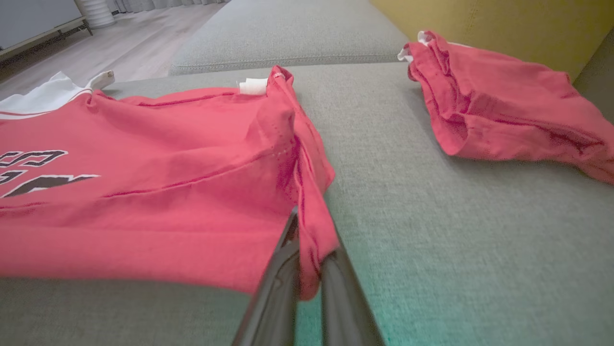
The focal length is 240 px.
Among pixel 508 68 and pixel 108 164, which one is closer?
pixel 108 164

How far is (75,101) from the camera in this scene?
234 mm

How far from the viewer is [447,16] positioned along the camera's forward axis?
0.434 metres

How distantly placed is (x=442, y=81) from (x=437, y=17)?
1.310ft

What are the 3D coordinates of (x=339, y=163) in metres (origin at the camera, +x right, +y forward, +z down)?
(0.023, 0.173, -0.021)

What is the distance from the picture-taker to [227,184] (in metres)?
0.126

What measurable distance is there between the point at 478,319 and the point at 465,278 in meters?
0.020

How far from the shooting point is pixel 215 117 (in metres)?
0.210

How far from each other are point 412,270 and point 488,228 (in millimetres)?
58

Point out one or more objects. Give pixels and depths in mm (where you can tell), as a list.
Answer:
- garment (307, 226)
- red cloth (503, 115): 159 mm

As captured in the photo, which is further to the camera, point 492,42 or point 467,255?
point 492,42

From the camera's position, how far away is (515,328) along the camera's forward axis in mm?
105

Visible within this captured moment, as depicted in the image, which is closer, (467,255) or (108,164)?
(467,255)

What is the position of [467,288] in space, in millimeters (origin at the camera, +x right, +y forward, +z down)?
(81, 118, 48)

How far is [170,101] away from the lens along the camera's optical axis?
0.237 metres

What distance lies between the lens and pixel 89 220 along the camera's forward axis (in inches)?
5.09

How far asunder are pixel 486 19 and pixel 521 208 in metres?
0.425

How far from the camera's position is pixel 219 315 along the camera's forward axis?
4.40 inches
